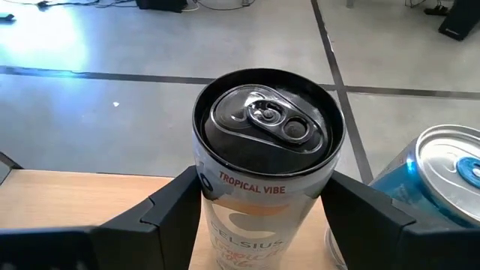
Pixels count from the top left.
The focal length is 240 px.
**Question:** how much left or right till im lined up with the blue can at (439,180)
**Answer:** right by 70mm

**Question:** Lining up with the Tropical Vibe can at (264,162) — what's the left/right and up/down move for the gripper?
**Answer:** left by 4mm / up by 20mm

